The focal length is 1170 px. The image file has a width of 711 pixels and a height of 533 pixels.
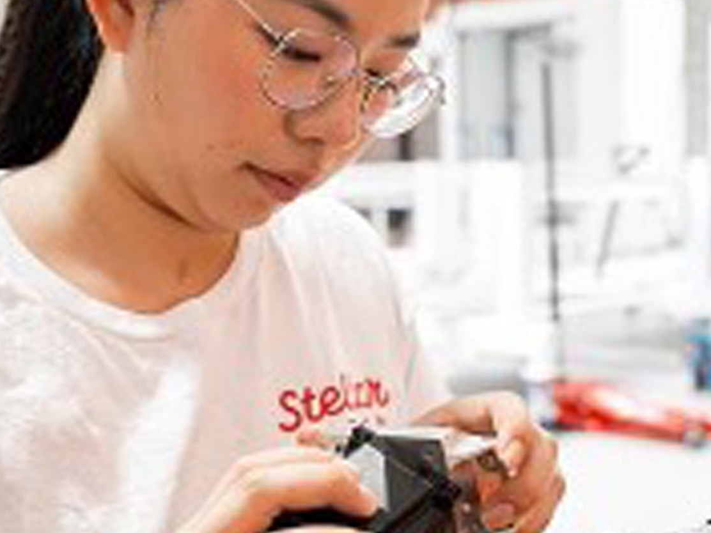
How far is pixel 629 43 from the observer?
5079 mm

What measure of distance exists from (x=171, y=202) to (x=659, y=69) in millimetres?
4624

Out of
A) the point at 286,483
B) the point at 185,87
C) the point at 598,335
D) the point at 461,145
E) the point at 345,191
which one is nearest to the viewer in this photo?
the point at 286,483

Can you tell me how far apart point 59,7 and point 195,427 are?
1.28 feet

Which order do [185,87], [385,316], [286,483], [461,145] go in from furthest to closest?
1. [461,145]
2. [385,316]
3. [185,87]
4. [286,483]

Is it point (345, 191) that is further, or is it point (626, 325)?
point (626, 325)

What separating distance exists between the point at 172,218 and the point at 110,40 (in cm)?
16

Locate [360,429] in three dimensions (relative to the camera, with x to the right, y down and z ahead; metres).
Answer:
(0.00, 0.10, 0.72)

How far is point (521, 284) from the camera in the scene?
448cm

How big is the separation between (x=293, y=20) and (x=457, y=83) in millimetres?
4644

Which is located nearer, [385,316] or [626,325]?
[385,316]

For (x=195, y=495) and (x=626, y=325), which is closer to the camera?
(x=195, y=495)

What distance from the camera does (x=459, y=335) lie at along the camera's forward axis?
450 cm

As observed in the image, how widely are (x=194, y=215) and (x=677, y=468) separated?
3.09 metres

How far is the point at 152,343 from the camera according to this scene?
2.99 feet

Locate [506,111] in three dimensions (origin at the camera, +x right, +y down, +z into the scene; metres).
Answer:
(0.84, -0.86, 6.56)

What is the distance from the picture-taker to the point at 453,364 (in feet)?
15.6

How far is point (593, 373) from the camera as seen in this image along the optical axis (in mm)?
5451

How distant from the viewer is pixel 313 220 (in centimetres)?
114

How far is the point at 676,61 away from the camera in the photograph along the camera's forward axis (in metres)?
5.44

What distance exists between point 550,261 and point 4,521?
12.9 feet

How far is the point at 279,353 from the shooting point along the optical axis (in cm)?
101

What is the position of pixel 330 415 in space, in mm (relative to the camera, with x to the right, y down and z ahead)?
(-22, 129, 1018)
